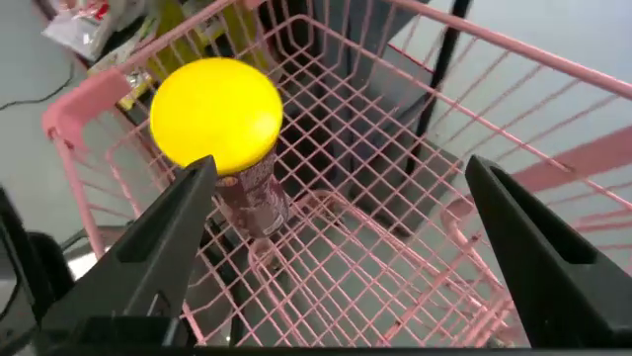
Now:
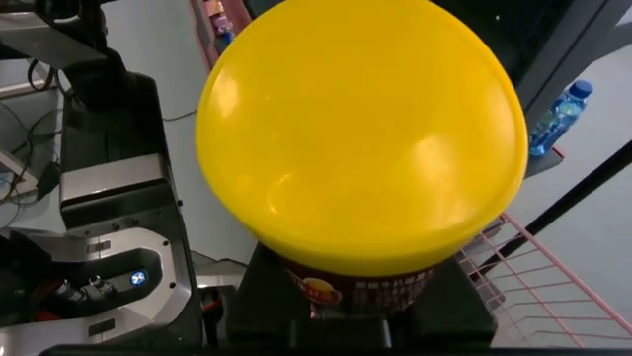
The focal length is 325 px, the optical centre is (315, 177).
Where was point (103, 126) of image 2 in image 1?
out of view
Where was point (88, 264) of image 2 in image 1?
out of view
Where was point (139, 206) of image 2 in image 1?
out of view
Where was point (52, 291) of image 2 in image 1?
out of view
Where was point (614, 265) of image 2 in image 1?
[556, 95]
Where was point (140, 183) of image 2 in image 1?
out of view
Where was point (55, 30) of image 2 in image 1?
out of view
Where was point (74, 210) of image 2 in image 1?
out of view
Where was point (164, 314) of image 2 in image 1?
out of view
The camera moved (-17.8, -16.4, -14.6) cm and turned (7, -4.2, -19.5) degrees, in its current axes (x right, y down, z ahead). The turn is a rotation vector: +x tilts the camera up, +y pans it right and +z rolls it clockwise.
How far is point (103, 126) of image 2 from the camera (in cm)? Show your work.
Match in image 1: out of view, so can't triangulate
Depth by eye ≈ 50.0 cm
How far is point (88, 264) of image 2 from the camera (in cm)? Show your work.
Match in image 1: out of view, so can't triangulate
Depth by eye ≈ 37.6 cm
